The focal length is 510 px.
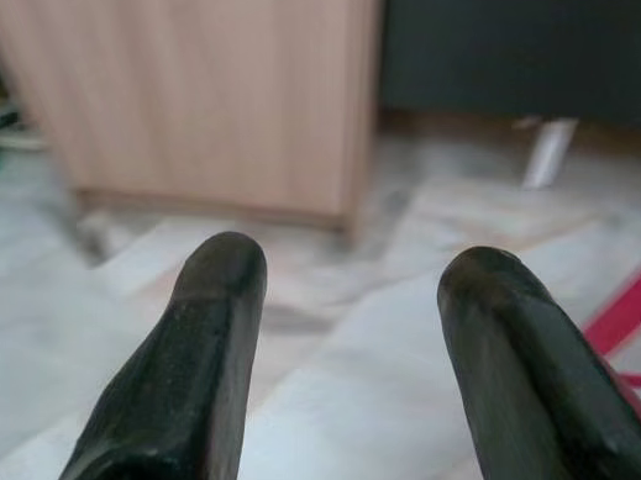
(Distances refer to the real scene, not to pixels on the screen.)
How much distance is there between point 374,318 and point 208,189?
1.259 feet

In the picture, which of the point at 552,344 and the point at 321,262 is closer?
the point at 552,344

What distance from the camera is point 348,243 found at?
964 millimetres

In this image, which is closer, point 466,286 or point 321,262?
point 466,286

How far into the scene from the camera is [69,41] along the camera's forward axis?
2.531 feet

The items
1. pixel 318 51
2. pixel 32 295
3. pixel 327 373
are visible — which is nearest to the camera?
pixel 318 51

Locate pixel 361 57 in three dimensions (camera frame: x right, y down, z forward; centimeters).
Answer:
(5.7, -25.9, 71.1)

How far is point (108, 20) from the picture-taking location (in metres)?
0.73

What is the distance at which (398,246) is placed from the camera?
983 mm

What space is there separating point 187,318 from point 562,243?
3.398 feet

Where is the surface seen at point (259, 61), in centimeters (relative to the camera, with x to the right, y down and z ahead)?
(-8.9, -26.0, 72.9)

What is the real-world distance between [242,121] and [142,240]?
355 mm

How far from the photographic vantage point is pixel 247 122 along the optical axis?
80.9cm

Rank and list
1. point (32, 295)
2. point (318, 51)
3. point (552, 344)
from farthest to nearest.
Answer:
point (32, 295), point (318, 51), point (552, 344)

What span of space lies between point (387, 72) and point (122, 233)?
0.61 metres

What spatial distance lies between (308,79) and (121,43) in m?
0.29

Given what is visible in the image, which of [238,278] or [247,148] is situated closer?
[238,278]

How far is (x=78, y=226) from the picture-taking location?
1.03 metres

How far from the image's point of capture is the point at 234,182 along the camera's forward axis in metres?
0.90

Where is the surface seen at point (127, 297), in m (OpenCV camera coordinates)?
(-0.347, 0.105, 0.891)

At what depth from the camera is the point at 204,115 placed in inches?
32.05

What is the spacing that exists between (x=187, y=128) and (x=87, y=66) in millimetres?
179

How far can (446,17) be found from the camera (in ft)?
2.69
